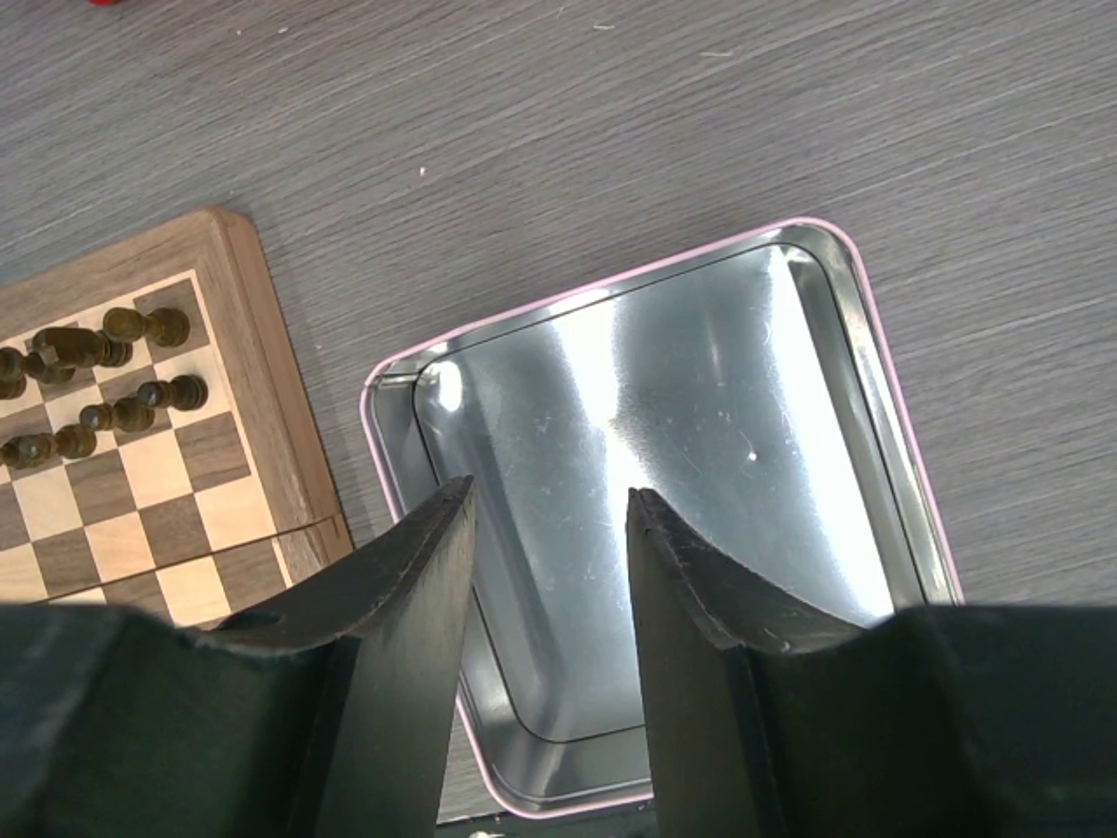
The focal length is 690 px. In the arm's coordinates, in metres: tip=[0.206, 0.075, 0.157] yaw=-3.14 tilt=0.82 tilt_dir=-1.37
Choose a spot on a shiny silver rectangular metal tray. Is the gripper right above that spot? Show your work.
Shiny silver rectangular metal tray: at (719, 376)
Going straight down, the gripper lands at: (624, 436)
Error right in the picture ≈ 0.039 m
Error up in the picture ≈ 0.026 m
Picture right, in the arm's axes = (cos(yaw), sin(yaw)) = (cos(-3.14), sin(-3.14)) = (-1.000, -0.002)
Picture up, in the arm's axes = (-sin(yaw), cos(yaw)) = (0.002, -1.000)
Move = error right * picture right + error up * picture up = 0.039 * (-1.000, -0.002) + 0.026 * (0.002, -1.000) = (-0.039, -0.026) m
Goal = tip + move = (0.206, 0.075) + (-0.039, -0.026) = (0.167, 0.049) m
Length of the move = sqrt((-0.039)^2 + (-0.026)^2) = 0.047 m
Lined up (within 0.02 m)? 0.047 >= 0.02, so no
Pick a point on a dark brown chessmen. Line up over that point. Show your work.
Dark brown chessmen: at (168, 327)
Going straight down, the gripper lands at: (624, 436)
Error right in the picture ≈ -0.192 m
Error up in the picture ≈ 0.044 m
Picture right, in the arm's axes = (cos(yaw), sin(yaw)) = (cos(-3.14), sin(-3.14)) = (-1.000, -0.002)
Picture up, in the arm's axes = (-sin(yaw), cos(yaw)) = (0.002, -1.000)
Move = error right * picture right + error up * picture up = -0.192 * (-1.000, -0.002) + 0.044 * (0.002, -1.000) = (0.192, -0.044) m
Goal = tip + move = (0.206, 0.075) + (0.192, -0.044) = (0.398, 0.031) m
Length of the move = sqrt(0.192^2 + (-0.044)^2) = 0.197 m
Lined up already (within 0.02 m)? 0.197 >= 0.02, so no
